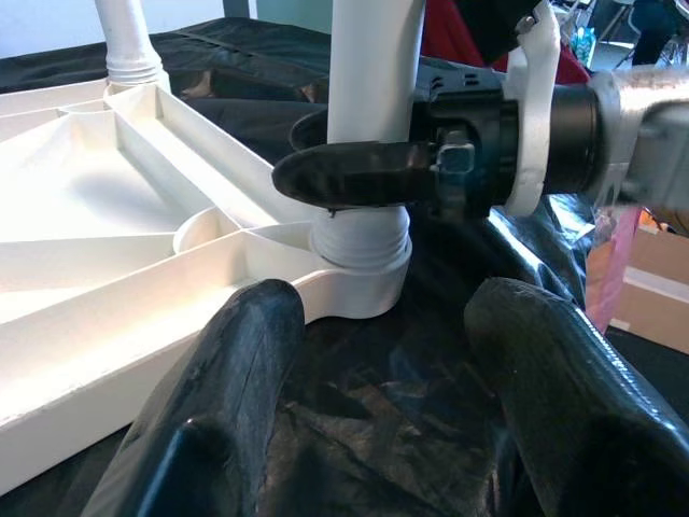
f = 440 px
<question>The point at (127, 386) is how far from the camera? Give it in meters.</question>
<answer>~0.15 metres</answer>
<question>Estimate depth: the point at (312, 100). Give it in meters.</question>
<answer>~0.41 metres</answer>
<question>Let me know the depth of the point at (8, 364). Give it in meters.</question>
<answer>~0.15 metres</answer>
